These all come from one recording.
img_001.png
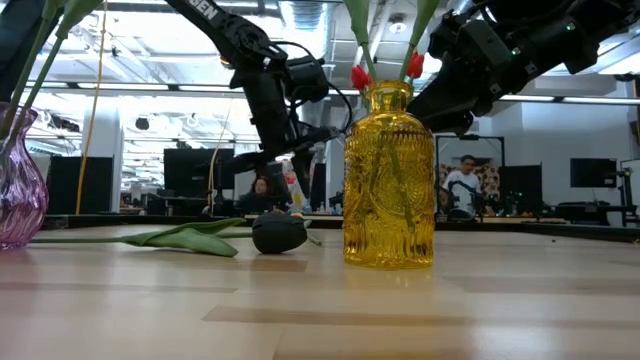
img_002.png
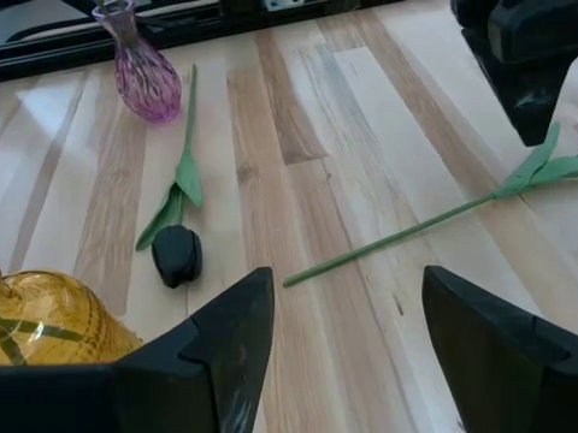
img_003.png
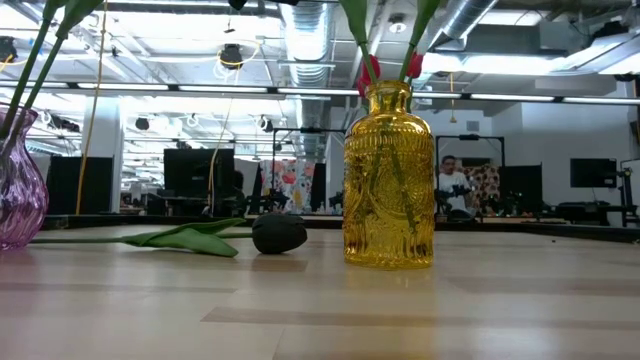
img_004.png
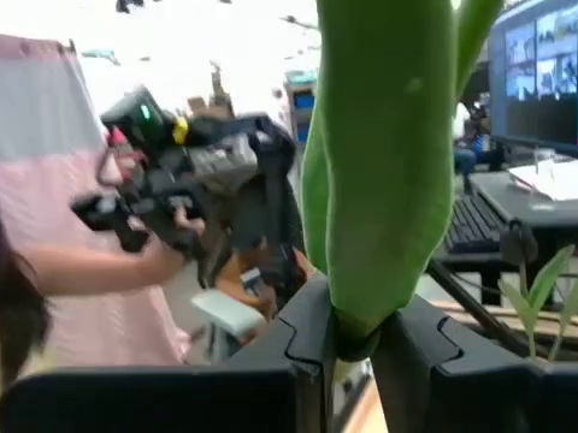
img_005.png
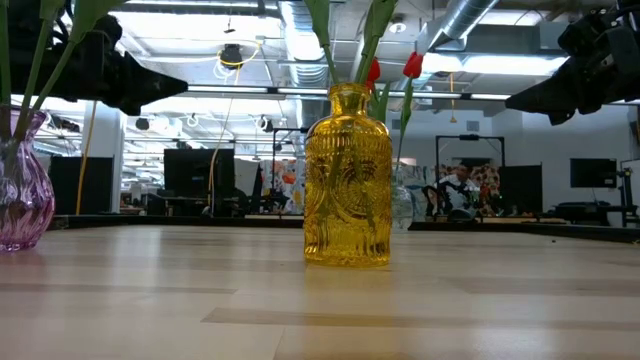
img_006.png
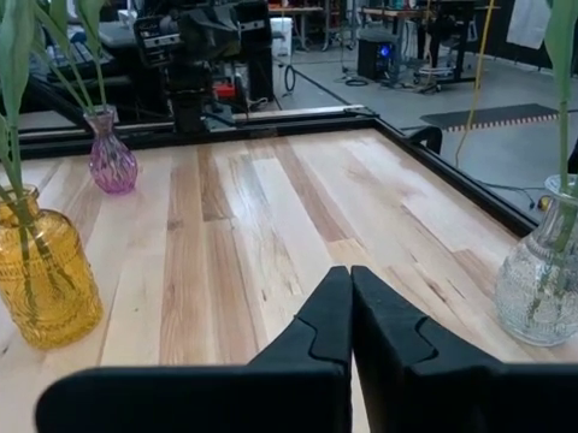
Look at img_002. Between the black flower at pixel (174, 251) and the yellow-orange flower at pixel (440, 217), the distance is 19.2 cm.
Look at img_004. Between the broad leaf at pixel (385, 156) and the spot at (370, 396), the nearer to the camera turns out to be the broad leaf at pixel (385, 156).
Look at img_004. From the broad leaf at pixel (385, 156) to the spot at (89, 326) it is 200.5 cm.
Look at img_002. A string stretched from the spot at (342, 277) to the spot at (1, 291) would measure 18.5 cm.
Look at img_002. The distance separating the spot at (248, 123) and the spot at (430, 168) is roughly 18.7 cm.
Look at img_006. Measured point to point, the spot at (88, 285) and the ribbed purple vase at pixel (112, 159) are 26.3 cm apart.
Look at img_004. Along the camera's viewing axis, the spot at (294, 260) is 84.7 cm out.
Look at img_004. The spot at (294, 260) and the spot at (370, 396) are 32.2 cm apart.
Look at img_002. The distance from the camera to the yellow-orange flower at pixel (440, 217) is 28.4 cm.
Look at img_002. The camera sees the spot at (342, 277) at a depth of 26.7 cm.
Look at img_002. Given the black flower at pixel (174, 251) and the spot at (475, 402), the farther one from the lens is the black flower at pixel (174, 251).
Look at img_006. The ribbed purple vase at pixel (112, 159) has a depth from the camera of 54.7 cm.
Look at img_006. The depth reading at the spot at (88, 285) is 33.4 cm.
